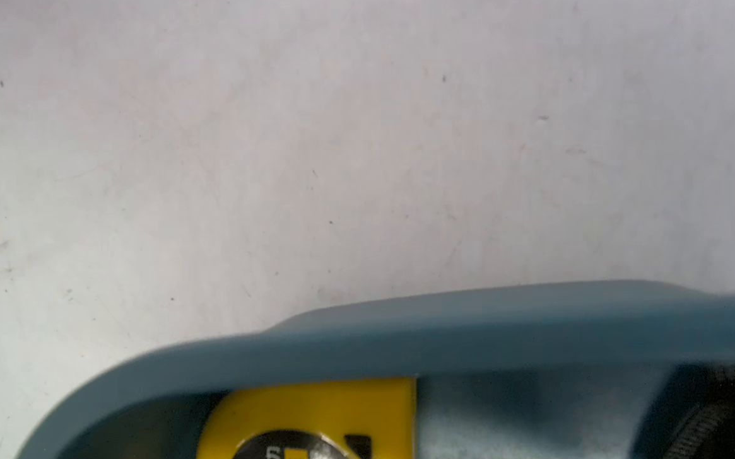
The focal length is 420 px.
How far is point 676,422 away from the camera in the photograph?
0.334ft

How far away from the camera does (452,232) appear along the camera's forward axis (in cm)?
10.5

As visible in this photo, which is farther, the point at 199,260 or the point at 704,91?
the point at 199,260

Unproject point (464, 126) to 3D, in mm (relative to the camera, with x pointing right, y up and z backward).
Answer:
(22, 22, -102)

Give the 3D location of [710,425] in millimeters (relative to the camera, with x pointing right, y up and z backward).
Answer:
(81, -44, -99)

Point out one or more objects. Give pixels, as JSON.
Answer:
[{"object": "storage box", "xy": [456, 325]}]

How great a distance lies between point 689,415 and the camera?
10.1 cm

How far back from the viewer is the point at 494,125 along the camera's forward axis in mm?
101

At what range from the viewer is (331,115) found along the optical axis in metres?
0.107

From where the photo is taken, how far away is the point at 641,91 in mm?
96

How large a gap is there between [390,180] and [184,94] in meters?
0.058

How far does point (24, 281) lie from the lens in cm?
12.9

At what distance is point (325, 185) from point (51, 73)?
0.082m

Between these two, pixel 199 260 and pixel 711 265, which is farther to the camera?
pixel 199 260

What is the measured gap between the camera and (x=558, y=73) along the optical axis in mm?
98

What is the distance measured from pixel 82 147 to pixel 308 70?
0.225 feet

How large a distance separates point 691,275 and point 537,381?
1.61 inches
